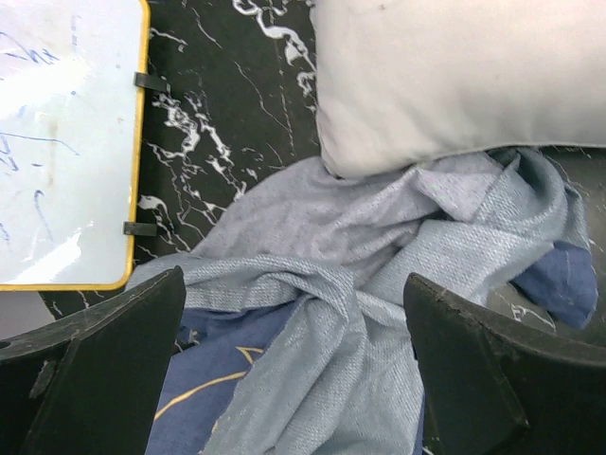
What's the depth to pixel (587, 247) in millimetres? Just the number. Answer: 284
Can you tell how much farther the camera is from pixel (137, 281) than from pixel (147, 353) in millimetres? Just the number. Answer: 246
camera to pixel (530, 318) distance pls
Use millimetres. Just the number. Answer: 342
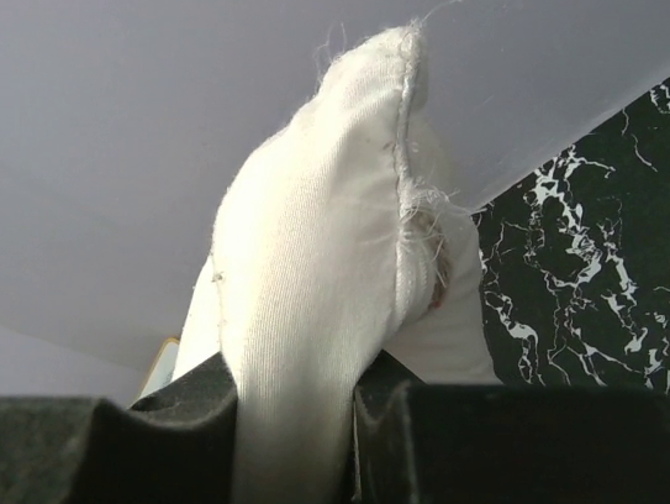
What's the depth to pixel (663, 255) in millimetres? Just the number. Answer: 372
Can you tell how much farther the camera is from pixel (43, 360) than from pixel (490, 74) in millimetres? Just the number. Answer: 444
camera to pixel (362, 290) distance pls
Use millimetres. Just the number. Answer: 98
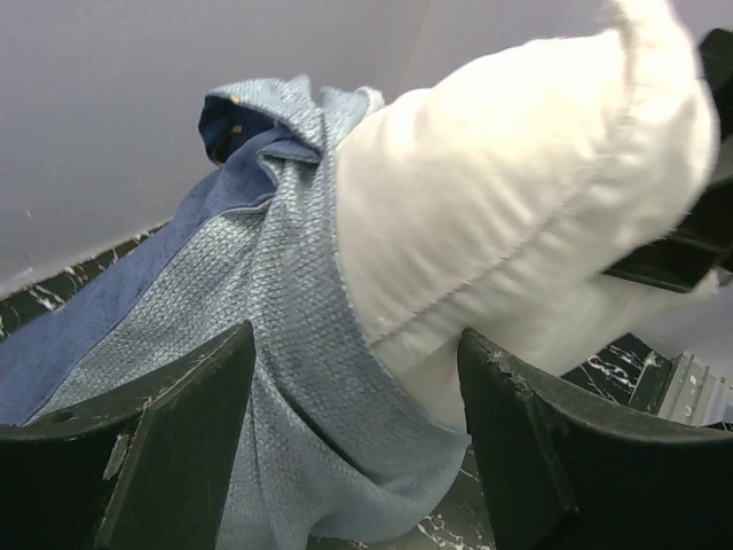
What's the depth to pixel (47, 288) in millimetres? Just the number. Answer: 562
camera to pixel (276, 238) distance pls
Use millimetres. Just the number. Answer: 161
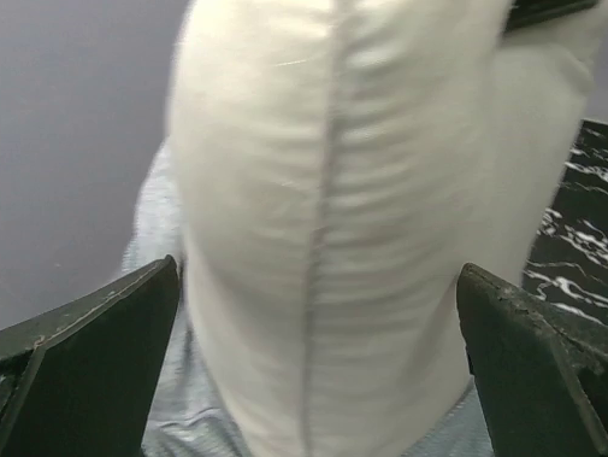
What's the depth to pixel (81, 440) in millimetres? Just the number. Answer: 94
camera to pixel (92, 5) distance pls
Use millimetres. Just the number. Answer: 594
